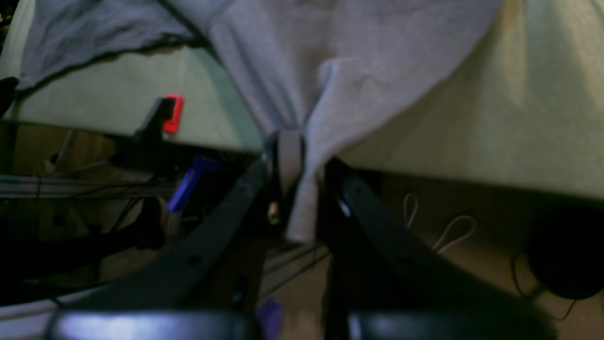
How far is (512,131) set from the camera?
130 millimetres

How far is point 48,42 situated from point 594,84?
530 millimetres

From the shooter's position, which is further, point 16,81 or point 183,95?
point 16,81

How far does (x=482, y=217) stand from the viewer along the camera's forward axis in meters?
0.732

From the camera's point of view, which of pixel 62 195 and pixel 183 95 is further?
pixel 62 195

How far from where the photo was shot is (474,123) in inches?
5.37

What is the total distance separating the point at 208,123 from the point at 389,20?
0.148 meters

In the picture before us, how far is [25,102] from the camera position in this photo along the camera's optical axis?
34.6 centimetres

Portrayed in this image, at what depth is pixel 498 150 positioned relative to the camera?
13.1cm

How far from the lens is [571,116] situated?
121mm

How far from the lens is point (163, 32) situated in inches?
9.38

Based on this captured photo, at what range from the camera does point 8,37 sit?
15.15 inches

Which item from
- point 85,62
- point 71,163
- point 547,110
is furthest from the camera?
point 71,163

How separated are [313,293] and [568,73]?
960 mm

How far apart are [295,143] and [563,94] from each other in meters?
0.132

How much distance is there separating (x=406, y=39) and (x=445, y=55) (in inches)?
0.85

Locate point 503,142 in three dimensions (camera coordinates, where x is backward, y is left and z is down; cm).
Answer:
(-13.1, -10.2, -1.4)

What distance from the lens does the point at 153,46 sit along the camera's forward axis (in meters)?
0.244

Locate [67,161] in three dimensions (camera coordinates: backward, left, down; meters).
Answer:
(-1.482, 1.365, -0.053)

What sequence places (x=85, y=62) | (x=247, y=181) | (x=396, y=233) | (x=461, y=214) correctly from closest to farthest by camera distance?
(x=396, y=233) < (x=247, y=181) < (x=85, y=62) < (x=461, y=214)

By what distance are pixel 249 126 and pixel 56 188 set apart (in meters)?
1.016

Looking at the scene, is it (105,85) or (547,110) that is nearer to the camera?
(547,110)

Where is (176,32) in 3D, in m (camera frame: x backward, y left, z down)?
(-0.232, 0.114, -0.124)
